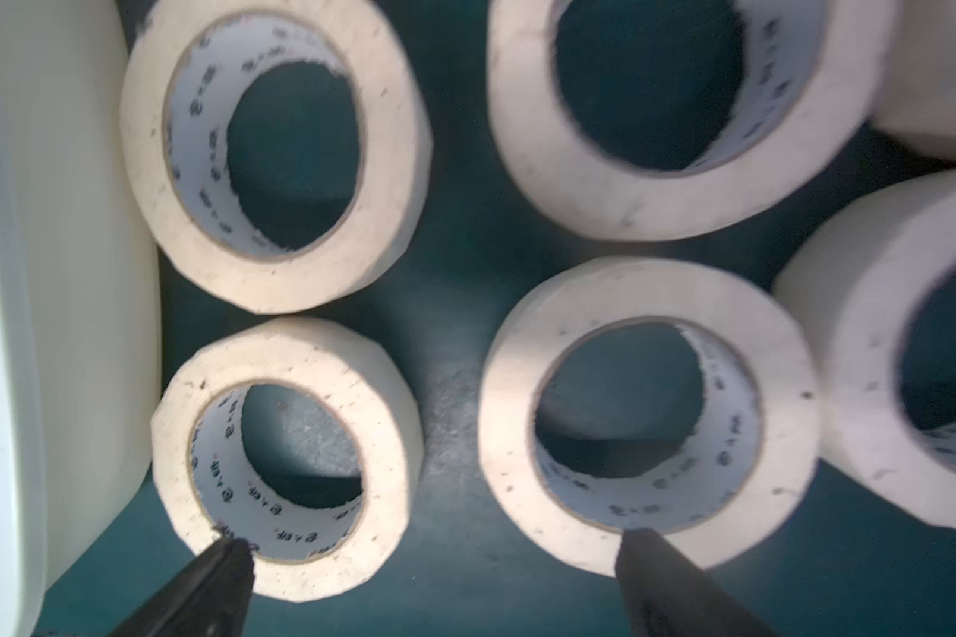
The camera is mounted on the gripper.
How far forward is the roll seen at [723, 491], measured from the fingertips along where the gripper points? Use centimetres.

5.1 cm

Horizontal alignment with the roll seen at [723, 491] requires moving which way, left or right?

Right

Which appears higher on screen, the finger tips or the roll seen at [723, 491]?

The roll seen at [723, 491]

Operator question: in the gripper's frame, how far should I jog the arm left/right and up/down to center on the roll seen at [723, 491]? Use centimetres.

Right 11.3 cm, then down 2.6 cm

